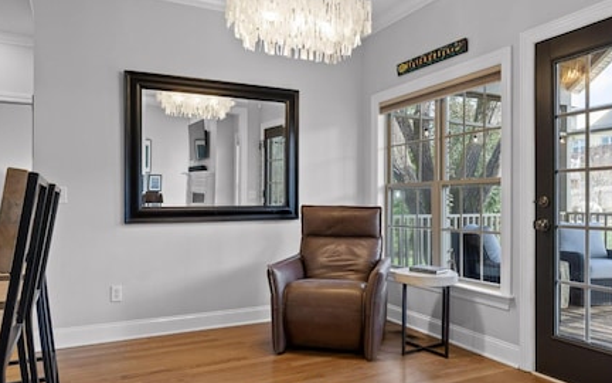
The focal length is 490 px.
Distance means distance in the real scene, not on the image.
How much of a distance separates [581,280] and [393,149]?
1.98m

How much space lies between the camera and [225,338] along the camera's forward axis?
3553mm

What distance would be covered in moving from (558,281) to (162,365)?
238cm

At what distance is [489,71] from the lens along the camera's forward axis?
3.18 m

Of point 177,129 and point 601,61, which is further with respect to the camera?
point 177,129

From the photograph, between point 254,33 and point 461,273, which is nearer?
point 254,33

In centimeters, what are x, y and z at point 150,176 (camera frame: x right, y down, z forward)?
(-116, -11, 368)

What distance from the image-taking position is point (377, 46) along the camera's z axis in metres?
4.33

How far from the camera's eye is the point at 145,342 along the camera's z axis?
3.46 meters

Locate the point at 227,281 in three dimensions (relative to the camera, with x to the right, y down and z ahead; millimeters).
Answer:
(-636, 729, 3943)

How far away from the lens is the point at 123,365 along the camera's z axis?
2.98 metres

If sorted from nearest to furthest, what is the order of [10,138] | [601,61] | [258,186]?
[601,61]
[258,186]
[10,138]

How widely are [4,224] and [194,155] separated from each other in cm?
213

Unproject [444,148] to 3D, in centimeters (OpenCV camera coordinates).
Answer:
(104, -32, 369)

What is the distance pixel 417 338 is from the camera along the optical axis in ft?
11.8

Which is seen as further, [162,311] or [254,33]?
[162,311]

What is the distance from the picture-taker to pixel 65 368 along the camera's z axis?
2924mm

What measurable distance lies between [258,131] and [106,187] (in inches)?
49.9

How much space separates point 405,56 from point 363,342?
2278mm

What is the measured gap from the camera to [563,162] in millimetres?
2725

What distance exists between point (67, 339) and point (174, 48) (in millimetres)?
2246

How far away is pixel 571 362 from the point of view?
8.59 ft

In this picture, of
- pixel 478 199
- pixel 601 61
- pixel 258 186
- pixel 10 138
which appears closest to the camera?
pixel 601 61
